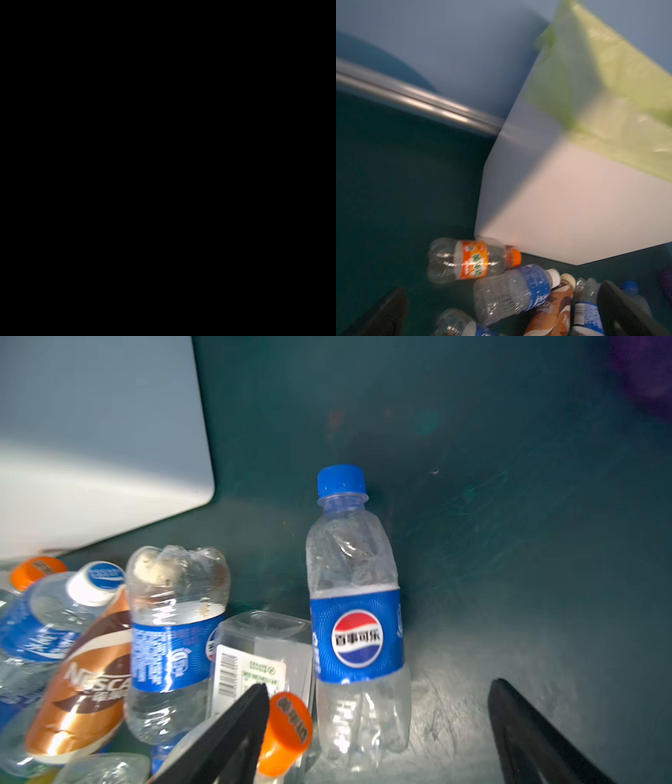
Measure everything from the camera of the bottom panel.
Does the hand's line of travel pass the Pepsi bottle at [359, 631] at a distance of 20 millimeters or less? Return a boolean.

True

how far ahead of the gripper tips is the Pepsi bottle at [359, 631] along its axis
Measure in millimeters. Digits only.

40

